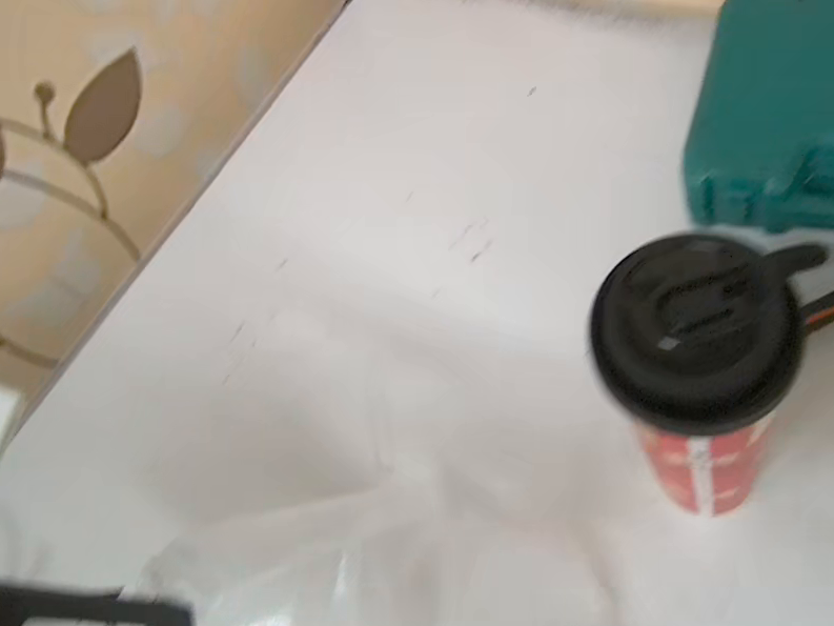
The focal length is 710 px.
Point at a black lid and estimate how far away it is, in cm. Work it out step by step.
Position in the image: (692, 309)
Opposite edges: (591, 319), (801, 349)
Size in the image = √((801 - 591)² + (349 - 319)²) = 212 px
Physical size ≈ 8.3 cm
Distance = focal length · physical size / size in the image = 710 · 8.3 / 212 = 27.8 cm
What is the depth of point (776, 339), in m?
0.278
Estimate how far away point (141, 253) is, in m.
0.762
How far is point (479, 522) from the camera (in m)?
0.463
